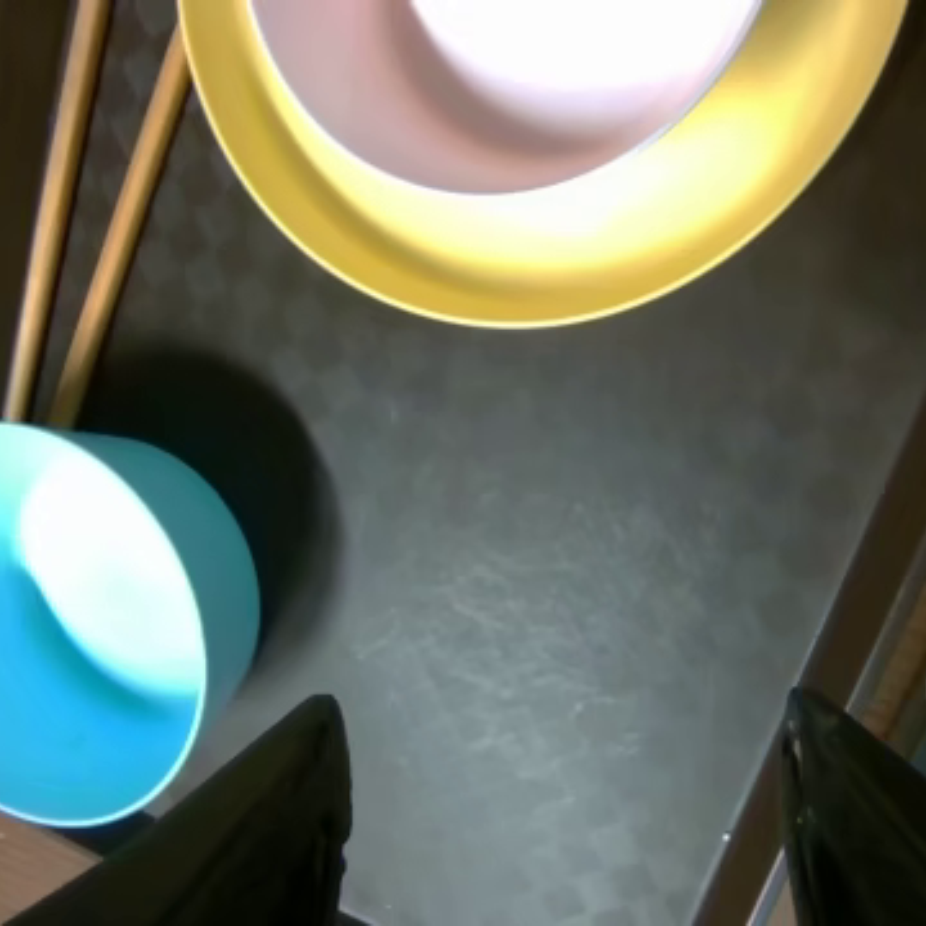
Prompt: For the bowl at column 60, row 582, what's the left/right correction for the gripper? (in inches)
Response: left: 6.7

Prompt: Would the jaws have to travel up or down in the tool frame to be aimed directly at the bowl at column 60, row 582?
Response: down

